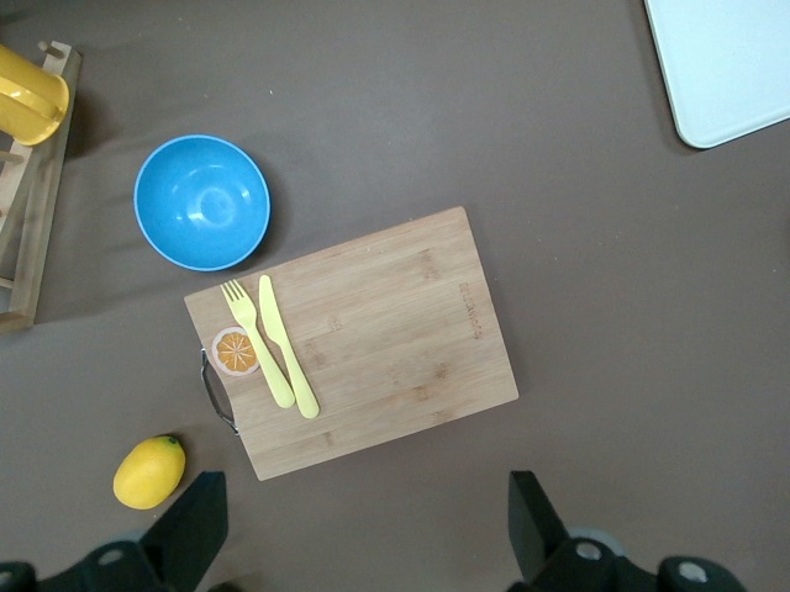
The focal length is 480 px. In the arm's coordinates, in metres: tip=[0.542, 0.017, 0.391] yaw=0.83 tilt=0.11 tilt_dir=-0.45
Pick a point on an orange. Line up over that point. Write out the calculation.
Orange: pixel (235, 357)
Going straight down, the gripper lands at: (379, 291)
Gap right in the picture ≈ -0.165 m
Gap up in the picture ≈ -0.070 m
Picture right, in the arm's axes = (cos(yaw), sin(yaw)) = (cos(0.83), sin(0.83)) = (0.675, 0.738)
Picture up, in the arm's axes = (-sin(yaw), cos(yaw)) = (-0.738, 0.675)
Move = gap right × picture right + gap up × picture up = -0.165 × (0.675, 0.738) + (-0.070) × (-0.738, 0.675) = (-0.060, -0.169) m
Target = tip + move = (0.542, 0.017) + (-0.060, -0.169) = (0.482, -0.152) m
Distance to move = √((-0.060)² + (-0.169)²) = 0.179 m
Lined up to begin with (within 0.02 m)? 0.179 ≥ 0.02, so no
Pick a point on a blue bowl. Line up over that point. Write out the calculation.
Blue bowl: pixel (201, 194)
Going straight down, the gripper lands at: (379, 291)
Gap right in the picture ≈ -0.188 m
Gap up in the picture ≈ 0.112 m
Picture right, in the arm's axes = (cos(yaw), sin(yaw)) = (cos(0.83), sin(0.83)) = (0.675, 0.738)
Picture up, in the arm's axes = (-sin(yaw), cos(yaw)) = (-0.738, 0.675)
Move = gap right × picture right + gap up × picture up = -0.188 × (0.675, 0.738) + 0.112 × (-0.738, 0.675) = (-0.210, -0.063) m
Target = tip + move = (0.542, 0.017) + (-0.210, -0.063) = (0.332, -0.046) m
Distance to move = √((-0.210)² + (-0.063)²) = 0.219 m
Lined up to begin with (within 0.02 m)? 0.219 ≥ 0.02, so no
